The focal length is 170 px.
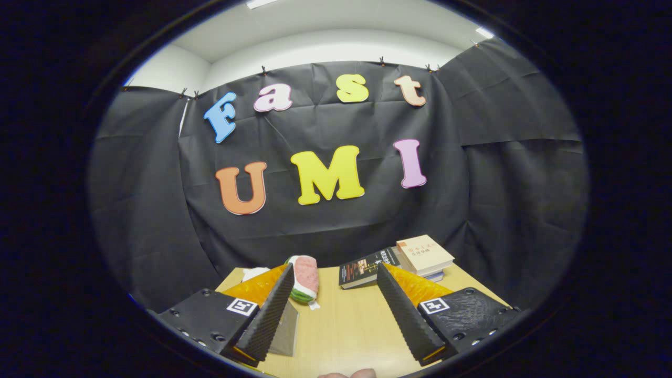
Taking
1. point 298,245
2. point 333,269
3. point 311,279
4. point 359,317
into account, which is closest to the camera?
point 359,317

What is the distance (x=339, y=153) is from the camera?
0.857 metres

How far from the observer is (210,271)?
0.747 meters

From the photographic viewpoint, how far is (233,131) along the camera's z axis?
79.7 cm

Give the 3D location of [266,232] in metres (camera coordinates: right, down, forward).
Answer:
(-0.413, 0.261, 0.857)

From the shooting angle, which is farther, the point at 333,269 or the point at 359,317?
the point at 333,269

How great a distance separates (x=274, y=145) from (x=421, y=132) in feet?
2.765

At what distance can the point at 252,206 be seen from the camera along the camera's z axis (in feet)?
2.772

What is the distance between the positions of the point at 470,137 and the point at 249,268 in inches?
66.57

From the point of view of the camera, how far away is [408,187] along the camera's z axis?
2.961ft

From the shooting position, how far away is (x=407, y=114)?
0.856 metres

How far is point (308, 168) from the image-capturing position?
85.3 centimetres

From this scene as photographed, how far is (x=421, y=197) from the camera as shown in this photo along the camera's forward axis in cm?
92.2

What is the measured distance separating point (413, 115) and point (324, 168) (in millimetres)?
661

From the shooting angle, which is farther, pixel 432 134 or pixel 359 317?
pixel 432 134

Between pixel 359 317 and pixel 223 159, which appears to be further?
pixel 223 159

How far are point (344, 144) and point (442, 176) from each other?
633 mm

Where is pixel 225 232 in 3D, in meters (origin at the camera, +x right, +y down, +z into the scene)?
(-0.701, 0.284, 0.823)

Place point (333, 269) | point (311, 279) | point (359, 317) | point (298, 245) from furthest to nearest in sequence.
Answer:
point (298, 245)
point (333, 269)
point (311, 279)
point (359, 317)

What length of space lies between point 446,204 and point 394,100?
0.811 m

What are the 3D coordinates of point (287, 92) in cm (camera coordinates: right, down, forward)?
(-30.9, -66.4, 77.6)

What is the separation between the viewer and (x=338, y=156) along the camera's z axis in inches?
33.80

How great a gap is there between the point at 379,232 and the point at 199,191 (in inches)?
45.42
